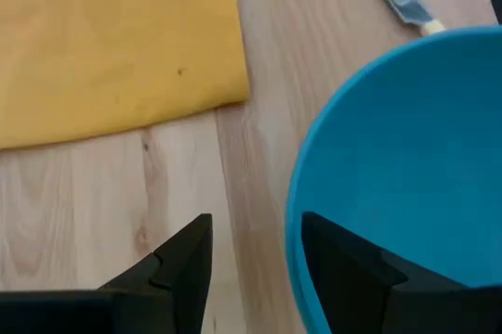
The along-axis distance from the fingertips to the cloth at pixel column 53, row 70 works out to 0.10 metres.
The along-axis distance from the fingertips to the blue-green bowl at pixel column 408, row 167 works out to 0.04 metres.
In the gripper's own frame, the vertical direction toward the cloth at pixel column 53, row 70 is up.
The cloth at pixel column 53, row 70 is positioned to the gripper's left.
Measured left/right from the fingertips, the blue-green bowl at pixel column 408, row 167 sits 0.08 metres right.
